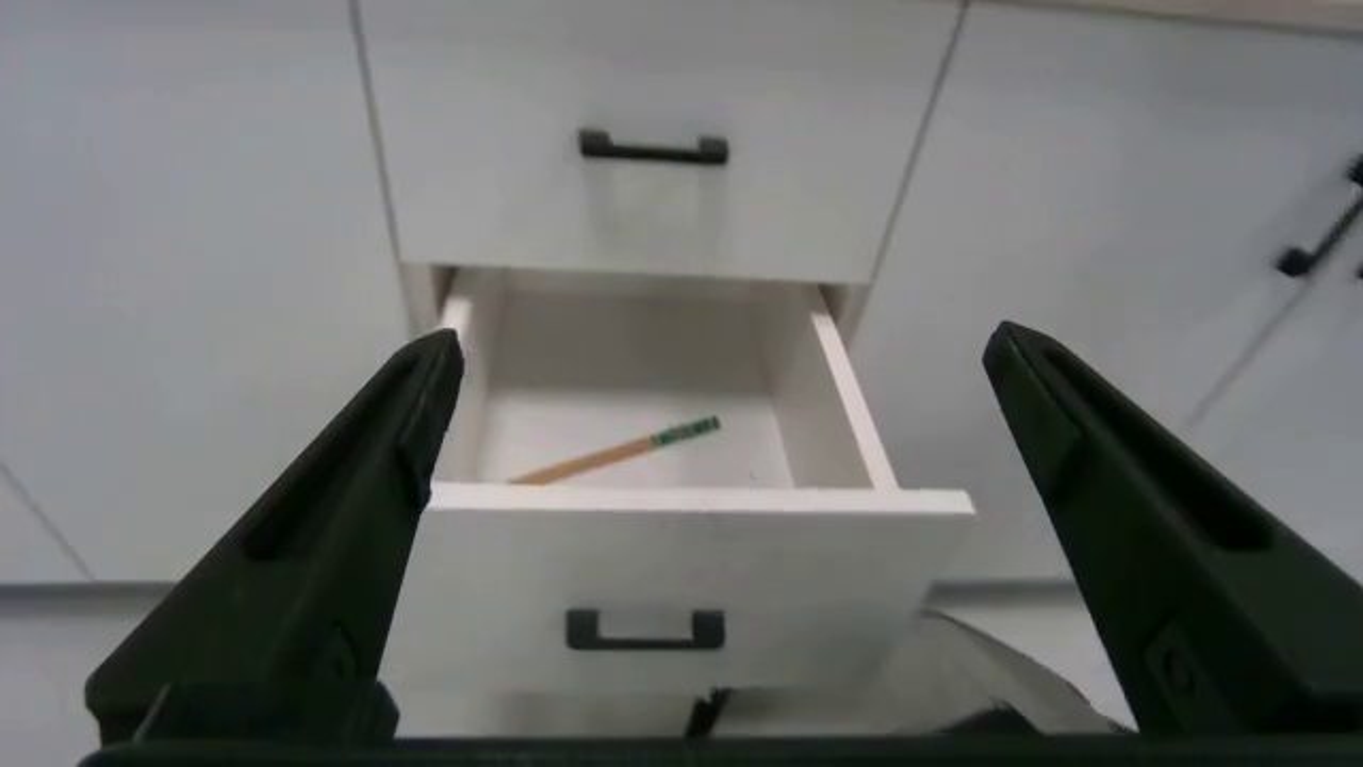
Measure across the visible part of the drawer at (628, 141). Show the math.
Physical size ≈ 36.2 cm
Edges: (384, 141), (912, 141)
Size in pixels = 912 − 384 = 528 px
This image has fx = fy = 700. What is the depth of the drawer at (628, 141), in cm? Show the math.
Distance from the camera = focal length × physical size / size in pixels = 700 × 36.2 / 528 = 48.0 cm
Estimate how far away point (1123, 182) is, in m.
0.530
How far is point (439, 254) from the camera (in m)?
0.520
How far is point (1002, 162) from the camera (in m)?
0.511
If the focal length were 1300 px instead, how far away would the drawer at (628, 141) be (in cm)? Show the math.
Distance from the camera = focal length × physical size / size in pixels = 1300 × 36.2 / 528 = 89.1 cm
